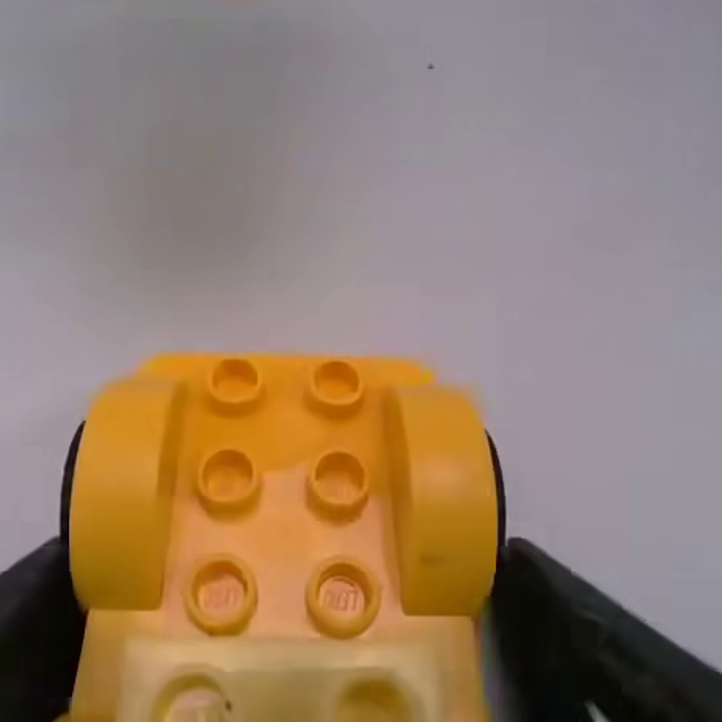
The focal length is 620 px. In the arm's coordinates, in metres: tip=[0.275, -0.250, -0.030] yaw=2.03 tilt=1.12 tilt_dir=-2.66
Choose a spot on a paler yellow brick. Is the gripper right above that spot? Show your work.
Paler yellow brick: at (280, 677)
Spot straight below the gripper: (286, 573)
Gap right in the picture: about -0.001 m
Gap up in the picture: about -0.017 m
Picture right, in the arm's axes = (cos(yaw), sin(yaw)) = (cos(2.03), sin(2.03)) = (-0.443, 0.896)
Picture up, in the arm's axes = (-sin(yaw), cos(yaw)) = (-0.896, -0.443)
Move = gap right * picture right + gap up * picture up = -0.001 * (-0.443, 0.896) + (-0.017) * (-0.896, -0.443) = (0.016, 0.007) m
Target = tip + move = (0.275, -0.250) + (0.016, 0.007) = (0.291, -0.243) m
Distance to move = sqrt(0.016^2 + 0.007^2) = 0.017 m
Lined up (within 0.02 m)? 0.017 < 0.02, so yes
